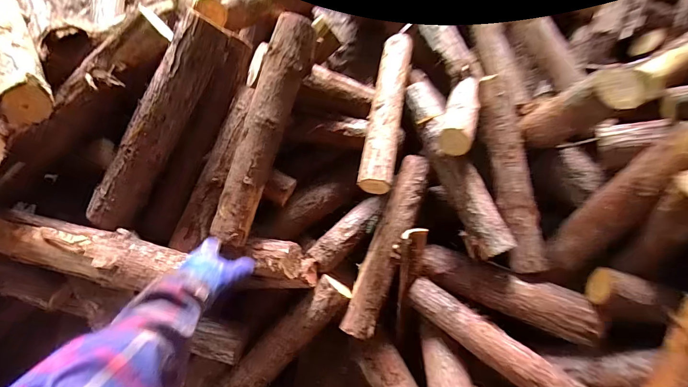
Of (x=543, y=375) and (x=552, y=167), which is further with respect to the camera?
(x=552, y=167)

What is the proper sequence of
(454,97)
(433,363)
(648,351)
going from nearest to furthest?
(648,351), (433,363), (454,97)

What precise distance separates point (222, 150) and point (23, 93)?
1.289ft

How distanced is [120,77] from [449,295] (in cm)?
93.4

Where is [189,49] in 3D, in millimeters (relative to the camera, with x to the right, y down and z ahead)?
(-319, -298, 753)

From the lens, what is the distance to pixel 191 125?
884 mm

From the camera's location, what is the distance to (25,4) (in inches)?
43.49

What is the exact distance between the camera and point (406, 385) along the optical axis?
3.177 feet

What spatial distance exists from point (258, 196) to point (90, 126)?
426 millimetres

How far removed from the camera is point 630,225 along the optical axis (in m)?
0.814

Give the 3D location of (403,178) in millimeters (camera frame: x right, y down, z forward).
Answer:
(164, -42, 1010)

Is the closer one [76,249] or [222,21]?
[76,249]

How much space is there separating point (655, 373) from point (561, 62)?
2.493ft

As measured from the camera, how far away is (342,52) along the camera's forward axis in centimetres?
125.4

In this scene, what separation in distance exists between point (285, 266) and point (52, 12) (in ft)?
3.721

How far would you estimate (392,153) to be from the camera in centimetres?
87.5

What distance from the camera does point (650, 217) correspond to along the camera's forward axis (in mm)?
773

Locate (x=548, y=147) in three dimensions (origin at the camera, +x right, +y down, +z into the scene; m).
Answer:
(0.534, -0.121, 0.954)

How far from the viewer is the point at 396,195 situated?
100.3 cm

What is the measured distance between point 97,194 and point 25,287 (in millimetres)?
281

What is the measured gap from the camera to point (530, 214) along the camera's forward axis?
2.930 ft

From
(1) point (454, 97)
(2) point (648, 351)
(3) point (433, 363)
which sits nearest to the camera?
(2) point (648, 351)
